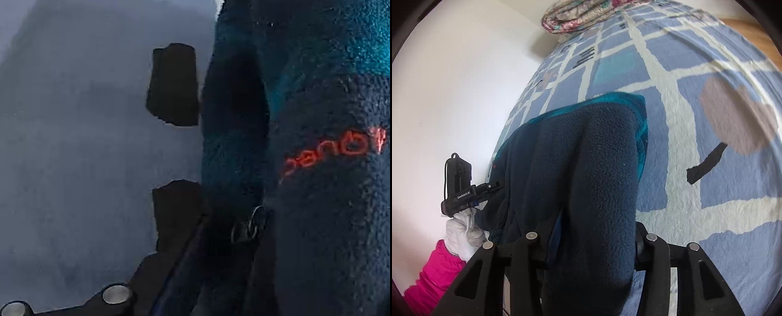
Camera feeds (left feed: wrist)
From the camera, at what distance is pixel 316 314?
6.8 centimetres

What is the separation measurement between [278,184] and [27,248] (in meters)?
0.086

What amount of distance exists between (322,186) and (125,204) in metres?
0.076

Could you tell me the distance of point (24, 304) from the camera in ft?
0.258

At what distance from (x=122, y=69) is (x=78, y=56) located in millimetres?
18

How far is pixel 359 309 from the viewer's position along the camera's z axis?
0.065 meters

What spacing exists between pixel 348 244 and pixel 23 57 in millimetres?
124

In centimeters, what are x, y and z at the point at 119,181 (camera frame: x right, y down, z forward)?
(-2.7, 0.8, 12.8)

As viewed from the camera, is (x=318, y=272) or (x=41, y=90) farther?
(x=41, y=90)

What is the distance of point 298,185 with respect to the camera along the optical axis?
0.075m

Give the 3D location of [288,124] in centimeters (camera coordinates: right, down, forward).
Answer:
(2.1, -0.8, 8.0)

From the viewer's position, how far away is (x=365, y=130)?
0.232 feet

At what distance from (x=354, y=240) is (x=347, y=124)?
0.95 inches

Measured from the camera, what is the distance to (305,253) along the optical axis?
0.071m

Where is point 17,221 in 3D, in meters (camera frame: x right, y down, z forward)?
(-0.061, 0.021, 0.114)

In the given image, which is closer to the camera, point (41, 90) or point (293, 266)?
point (293, 266)

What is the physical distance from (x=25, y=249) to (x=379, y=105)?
0.114 metres

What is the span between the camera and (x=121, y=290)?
0.079 metres

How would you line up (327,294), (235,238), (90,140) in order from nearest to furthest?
1. (327,294)
2. (235,238)
3. (90,140)

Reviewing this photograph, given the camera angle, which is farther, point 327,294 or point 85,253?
point 85,253

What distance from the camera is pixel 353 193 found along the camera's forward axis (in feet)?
0.226

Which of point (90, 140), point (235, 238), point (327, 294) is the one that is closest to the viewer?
point (327, 294)

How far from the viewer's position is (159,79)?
14.2 centimetres
